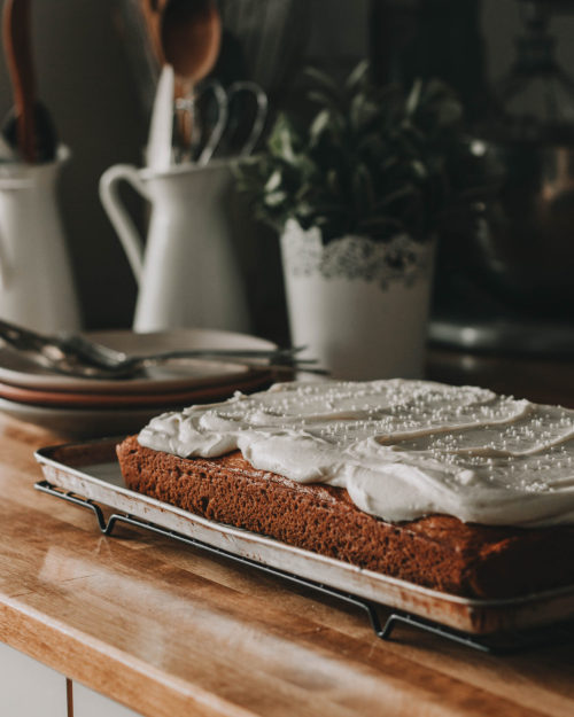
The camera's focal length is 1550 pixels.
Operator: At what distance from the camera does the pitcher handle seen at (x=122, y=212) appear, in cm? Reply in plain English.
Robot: The camera sees the pitcher handle seen at (x=122, y=212) at a depth of 152.3 cm.
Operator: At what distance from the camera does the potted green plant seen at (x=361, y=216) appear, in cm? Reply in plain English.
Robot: The camera sees the potted green plant seen at (x=361, y=216) at a depth of 131.5 cm.
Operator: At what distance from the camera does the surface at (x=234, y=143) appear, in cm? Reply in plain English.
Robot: The camera sees the surface at (x=234, y=143) at a depth of 162.9 cm.
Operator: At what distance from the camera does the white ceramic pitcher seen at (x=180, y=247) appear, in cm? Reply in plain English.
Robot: The camera sees the white ceramic pitcher seen at (x=180, y=247) at a depth of 144.9 cm.
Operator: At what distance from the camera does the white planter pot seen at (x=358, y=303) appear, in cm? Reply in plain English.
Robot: The camera sees the white planter pot seen at (x=358, y=303) at a depth of 133.2 cm.
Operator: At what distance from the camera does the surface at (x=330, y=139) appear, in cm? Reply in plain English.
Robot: The camera sees the surface at (x=330, y=139) at a depth of 134.9 cm.
